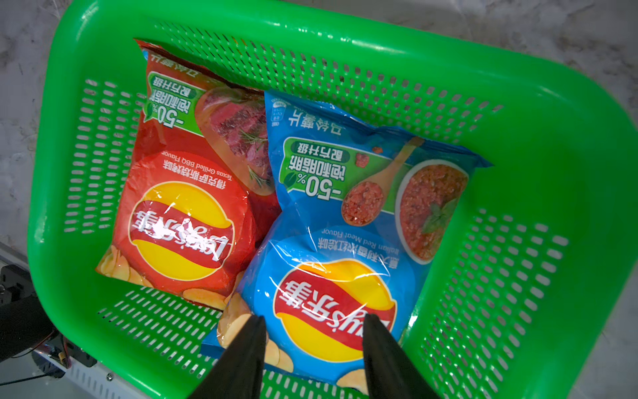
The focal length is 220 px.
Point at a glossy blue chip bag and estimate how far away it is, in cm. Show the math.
Location: (371, 186)
Edges: (299, 374), (378, 128)
Size in pixels = sqrt((378 - 299)**2 + (374 - 128)**2) = 258 px
Real size ~ 18.0 cm
Distance = focal length * real size / size in pixels = 220 * 18.0 / 258 = 15.3 cm
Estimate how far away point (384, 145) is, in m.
0.149
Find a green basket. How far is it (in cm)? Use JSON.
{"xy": [539, 251], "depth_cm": 12.9}
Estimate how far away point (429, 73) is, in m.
0.120
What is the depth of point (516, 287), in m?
0.136
